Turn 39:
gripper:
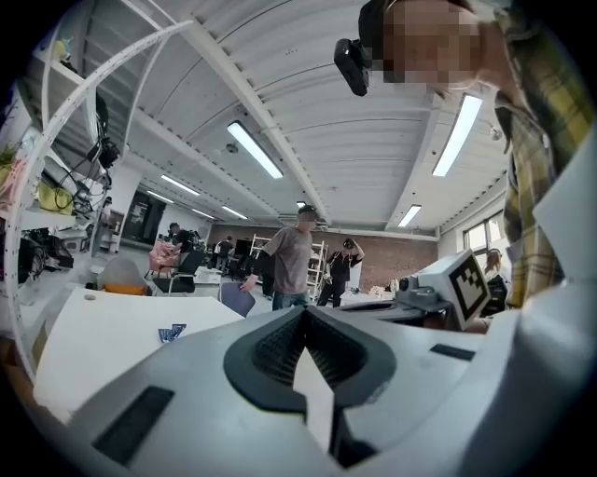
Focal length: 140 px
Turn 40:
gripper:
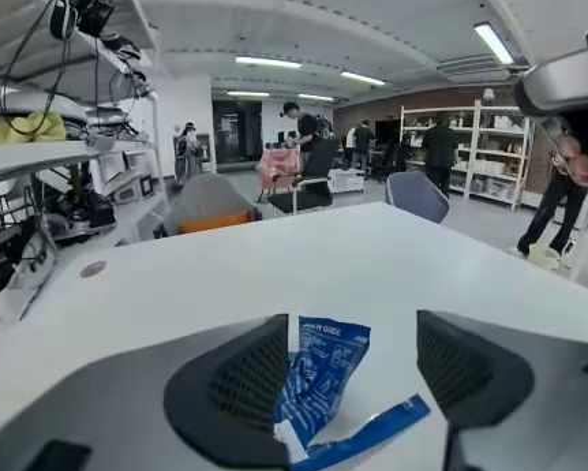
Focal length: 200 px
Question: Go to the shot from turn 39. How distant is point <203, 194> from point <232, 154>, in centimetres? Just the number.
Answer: 291

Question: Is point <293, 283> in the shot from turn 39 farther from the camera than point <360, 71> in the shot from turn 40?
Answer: no

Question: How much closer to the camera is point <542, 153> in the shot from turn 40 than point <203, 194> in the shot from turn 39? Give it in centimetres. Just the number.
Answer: 259

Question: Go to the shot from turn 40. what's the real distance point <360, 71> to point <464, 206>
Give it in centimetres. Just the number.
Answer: 409

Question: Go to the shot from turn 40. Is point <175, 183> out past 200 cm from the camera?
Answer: yes

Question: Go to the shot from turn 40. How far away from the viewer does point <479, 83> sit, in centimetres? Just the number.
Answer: 246

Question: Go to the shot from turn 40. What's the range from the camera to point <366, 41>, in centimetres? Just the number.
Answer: 256

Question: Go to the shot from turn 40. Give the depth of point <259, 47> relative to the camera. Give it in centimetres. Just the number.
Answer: 317

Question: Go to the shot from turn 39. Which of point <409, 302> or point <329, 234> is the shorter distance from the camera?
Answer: point <409, 302>

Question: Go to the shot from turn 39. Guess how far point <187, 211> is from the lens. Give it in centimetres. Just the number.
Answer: 489

